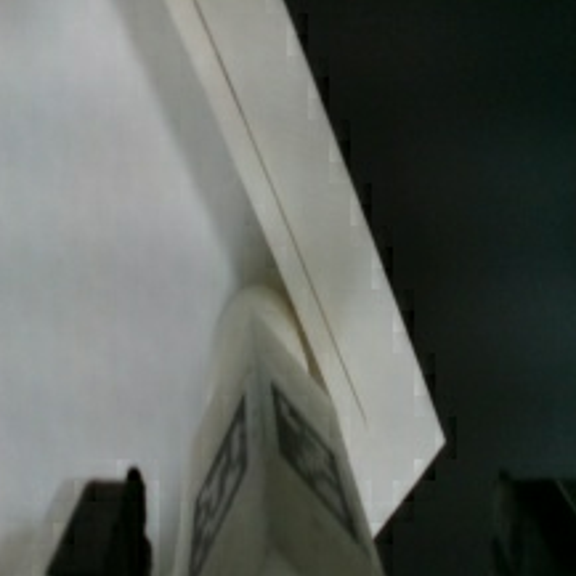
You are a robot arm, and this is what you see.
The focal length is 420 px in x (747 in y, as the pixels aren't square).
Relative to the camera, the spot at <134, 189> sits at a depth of 146 millimeters.
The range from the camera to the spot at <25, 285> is 146 millimeters.
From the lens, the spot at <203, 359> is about 156 millimeters away.
